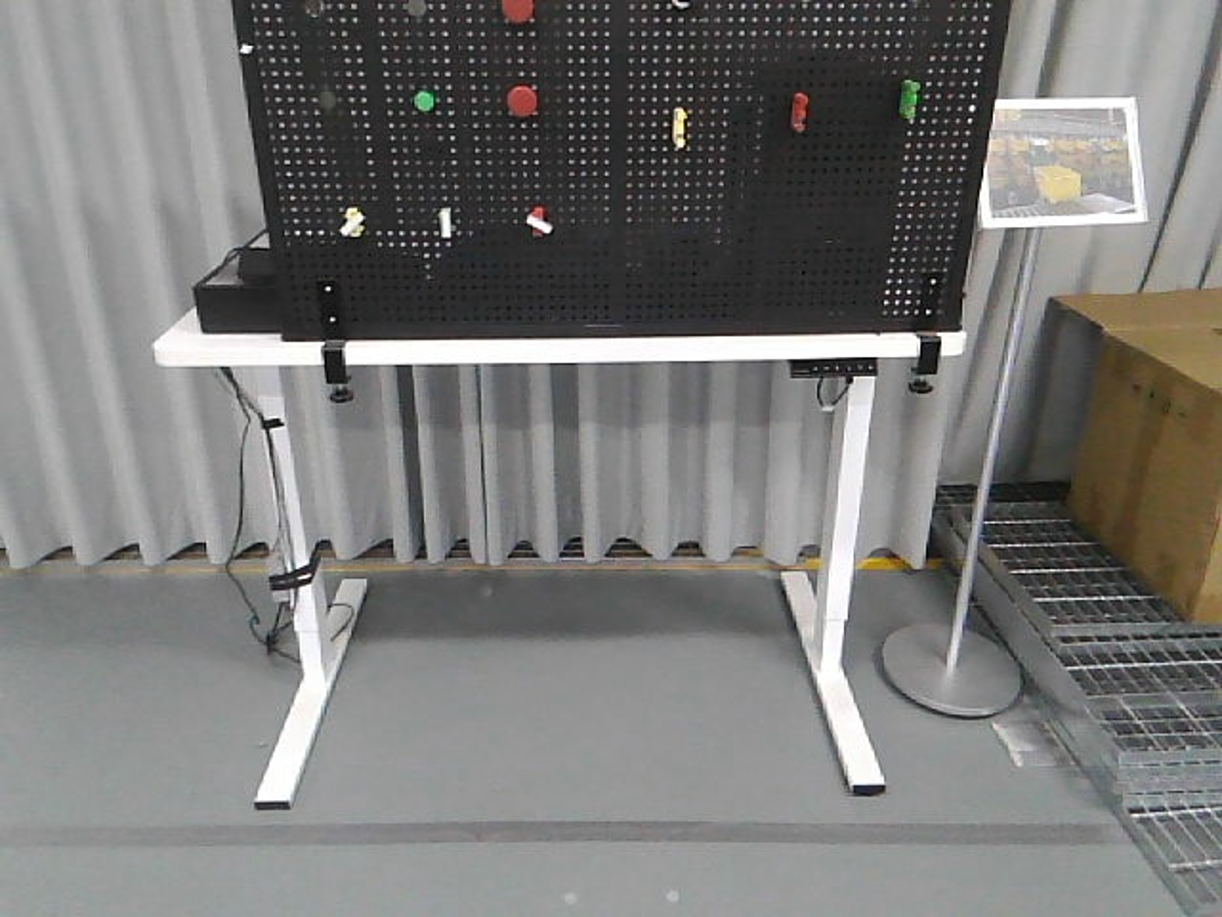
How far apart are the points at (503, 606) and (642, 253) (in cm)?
108.4
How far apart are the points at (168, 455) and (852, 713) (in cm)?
170.8
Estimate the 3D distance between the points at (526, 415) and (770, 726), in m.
0.90
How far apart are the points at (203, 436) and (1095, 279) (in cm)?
213.5
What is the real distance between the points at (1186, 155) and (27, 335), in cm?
258.4
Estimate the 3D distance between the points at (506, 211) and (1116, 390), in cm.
137.0
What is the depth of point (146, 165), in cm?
196.0
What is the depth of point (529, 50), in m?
1.22
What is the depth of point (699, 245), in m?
1.33
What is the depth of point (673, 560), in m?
2.35
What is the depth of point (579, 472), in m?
2.29
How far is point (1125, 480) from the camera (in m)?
1.96
